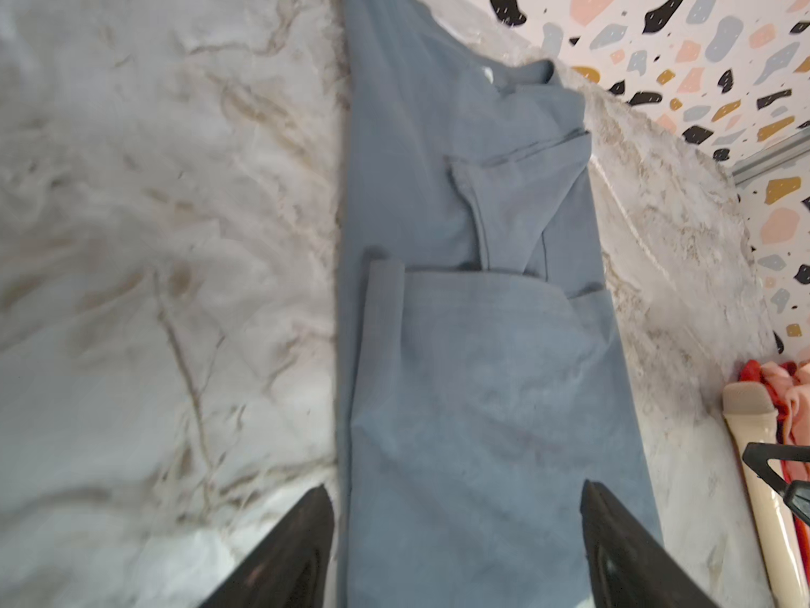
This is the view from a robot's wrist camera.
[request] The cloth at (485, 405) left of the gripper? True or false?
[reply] False.
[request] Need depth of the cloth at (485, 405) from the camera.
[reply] 23.9 centimeters.
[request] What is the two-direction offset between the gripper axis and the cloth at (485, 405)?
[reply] 1.9 centimeters to the right and 7.7 centimeters down.
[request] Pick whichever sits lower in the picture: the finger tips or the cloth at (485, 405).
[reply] The finger tips.
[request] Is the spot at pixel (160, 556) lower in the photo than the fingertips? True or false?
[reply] True.
